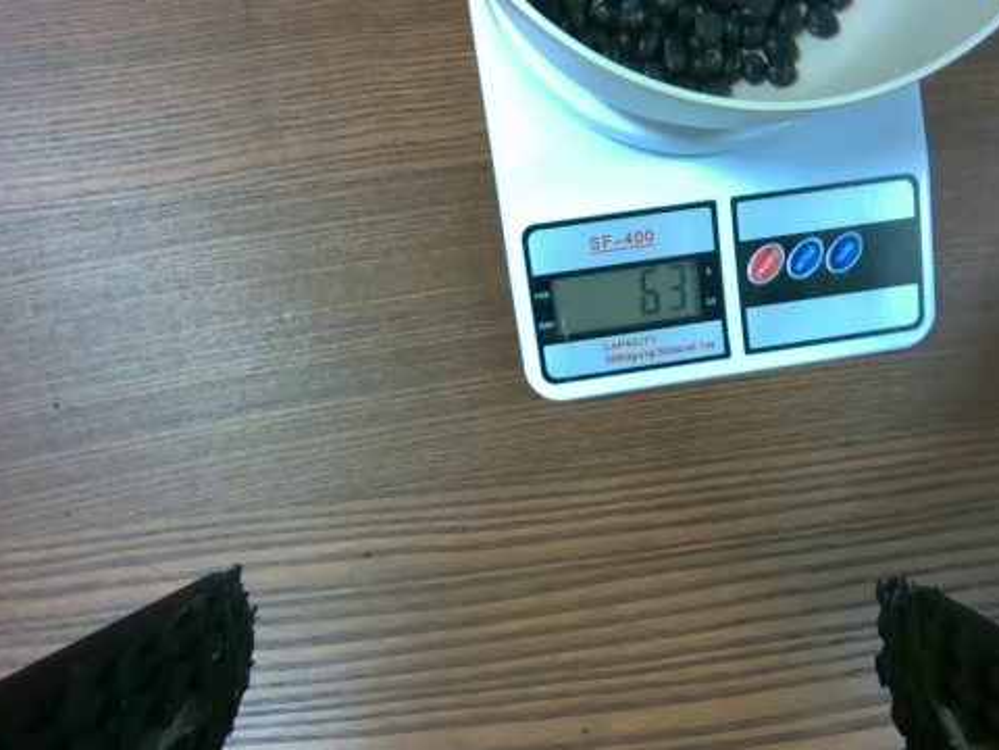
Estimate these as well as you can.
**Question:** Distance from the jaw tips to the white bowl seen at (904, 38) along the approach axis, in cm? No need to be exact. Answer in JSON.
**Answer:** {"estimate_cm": 14}

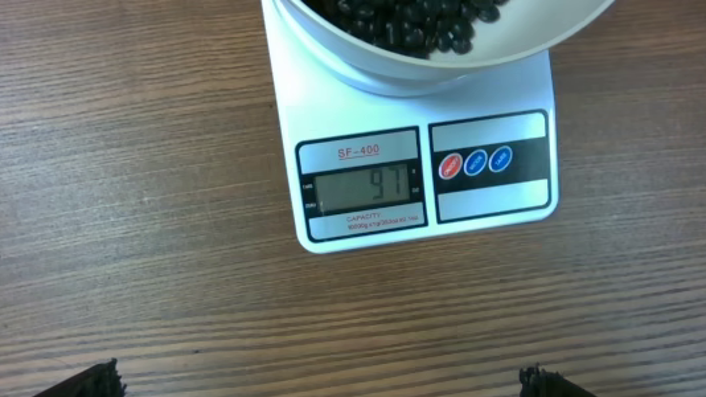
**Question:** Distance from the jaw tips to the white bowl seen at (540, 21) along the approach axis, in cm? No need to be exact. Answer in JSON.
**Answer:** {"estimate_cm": 14}

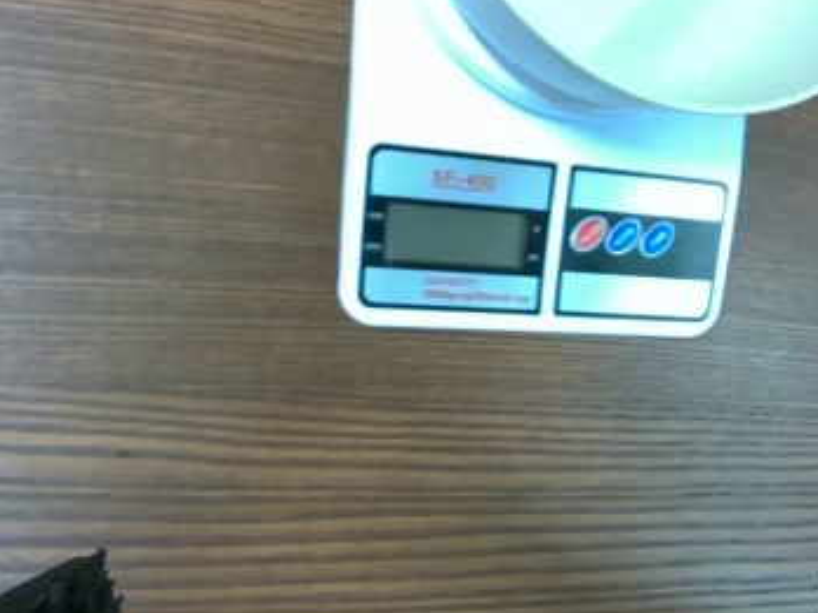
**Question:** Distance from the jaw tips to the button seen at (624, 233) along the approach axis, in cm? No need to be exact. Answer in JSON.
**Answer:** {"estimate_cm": 20}

